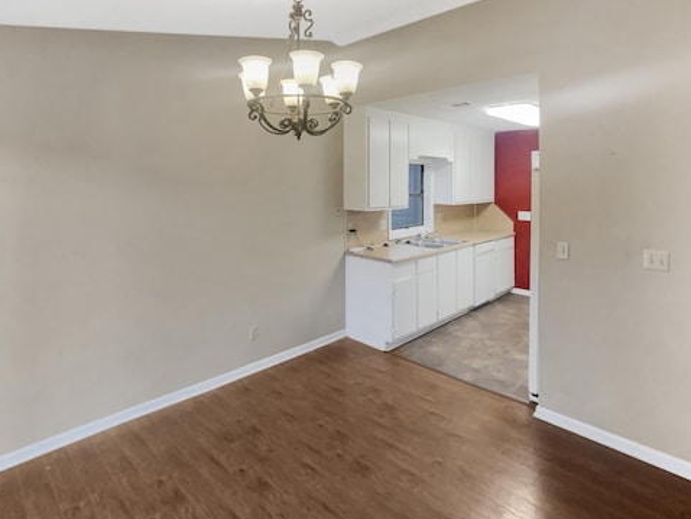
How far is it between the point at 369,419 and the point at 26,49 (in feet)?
10.3

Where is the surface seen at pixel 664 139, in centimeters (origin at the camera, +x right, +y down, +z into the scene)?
(174, -66, 240)

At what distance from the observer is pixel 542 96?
283 centimetres

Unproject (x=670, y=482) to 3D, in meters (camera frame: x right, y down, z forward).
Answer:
(1.76, 1.21, 2.42)

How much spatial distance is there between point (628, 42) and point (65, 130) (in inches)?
132

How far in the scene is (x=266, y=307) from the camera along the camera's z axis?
382cm

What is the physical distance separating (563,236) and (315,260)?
7.20ft

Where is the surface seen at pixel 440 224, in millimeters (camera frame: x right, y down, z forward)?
(1313, -489, 6030)

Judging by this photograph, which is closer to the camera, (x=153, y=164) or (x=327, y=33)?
(x=153, y=164)

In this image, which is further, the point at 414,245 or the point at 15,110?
the point at 414,245

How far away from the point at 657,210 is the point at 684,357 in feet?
2.71

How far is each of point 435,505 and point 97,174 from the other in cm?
279

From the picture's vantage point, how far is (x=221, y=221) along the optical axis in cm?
340

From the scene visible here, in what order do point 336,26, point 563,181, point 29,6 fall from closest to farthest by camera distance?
point 29,6, point 563,181, point 336,26

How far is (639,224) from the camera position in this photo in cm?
254

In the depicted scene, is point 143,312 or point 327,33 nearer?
point 143,312

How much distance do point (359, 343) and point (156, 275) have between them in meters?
2.20

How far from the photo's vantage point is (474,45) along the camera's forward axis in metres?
3.11

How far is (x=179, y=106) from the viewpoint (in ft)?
10.0

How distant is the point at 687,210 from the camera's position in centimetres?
237

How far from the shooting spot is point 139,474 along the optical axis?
95.6 inches

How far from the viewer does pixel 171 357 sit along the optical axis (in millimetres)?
3203

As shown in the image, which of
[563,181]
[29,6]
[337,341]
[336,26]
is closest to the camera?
[29,6]
